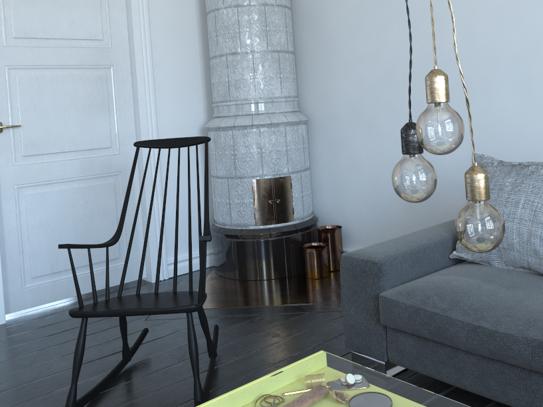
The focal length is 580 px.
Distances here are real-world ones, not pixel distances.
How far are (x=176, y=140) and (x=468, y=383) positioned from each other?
5.61ft

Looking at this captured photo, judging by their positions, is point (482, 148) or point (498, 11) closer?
point (498, 11)

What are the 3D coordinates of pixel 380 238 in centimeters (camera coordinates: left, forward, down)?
(-71, 387, 22)

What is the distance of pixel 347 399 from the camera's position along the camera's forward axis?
36.0 feet

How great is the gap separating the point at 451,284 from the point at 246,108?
79.8 inches

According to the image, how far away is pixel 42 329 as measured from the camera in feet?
11.1

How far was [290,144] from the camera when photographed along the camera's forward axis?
391cm

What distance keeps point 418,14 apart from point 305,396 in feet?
28.7

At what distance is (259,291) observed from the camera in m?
3.71

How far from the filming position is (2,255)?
3576 mm

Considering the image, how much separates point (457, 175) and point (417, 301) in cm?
132

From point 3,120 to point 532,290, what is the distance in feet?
9.75

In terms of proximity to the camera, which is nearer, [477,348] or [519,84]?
[477,348]

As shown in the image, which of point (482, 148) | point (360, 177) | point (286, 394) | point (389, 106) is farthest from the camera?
point (286, 394)

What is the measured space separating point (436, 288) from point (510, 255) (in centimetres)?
37

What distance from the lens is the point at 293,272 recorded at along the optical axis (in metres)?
3.99

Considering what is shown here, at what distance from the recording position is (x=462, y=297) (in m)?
2.17

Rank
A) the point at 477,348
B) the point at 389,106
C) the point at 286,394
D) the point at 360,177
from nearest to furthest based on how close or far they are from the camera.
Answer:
the point at 477,348
the point at 389,106
the point at 360,177
the point at 286,394

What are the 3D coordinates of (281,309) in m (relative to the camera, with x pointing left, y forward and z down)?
(-0.06, 3.37, 0.58)

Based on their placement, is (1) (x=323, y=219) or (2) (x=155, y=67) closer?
(2) (x=155, y=67)

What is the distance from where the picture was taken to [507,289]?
7.23 feet

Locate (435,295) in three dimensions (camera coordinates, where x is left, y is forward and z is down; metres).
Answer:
(-0.61, 2.22, 0.34)

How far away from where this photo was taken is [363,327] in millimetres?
2469
